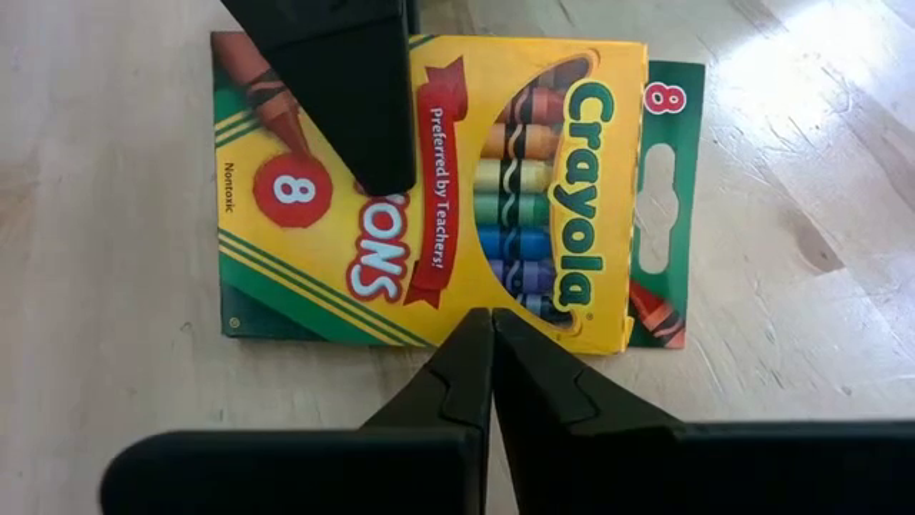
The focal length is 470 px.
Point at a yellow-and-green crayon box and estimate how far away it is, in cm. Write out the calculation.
Pixel: (353, 269)
Edges: (218, 183), (634, 198)
Size in the image = sqrt((634 - 218)^2 + (198 - 183)^2) = 416 px
Actual size: about 9.9 cm
Distance from the camera = focal length * actual size / size in the image = 470 * 9.9 / 416 = 11.2 cm
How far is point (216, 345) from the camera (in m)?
0.120
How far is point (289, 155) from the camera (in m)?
0.108
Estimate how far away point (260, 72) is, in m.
0.106
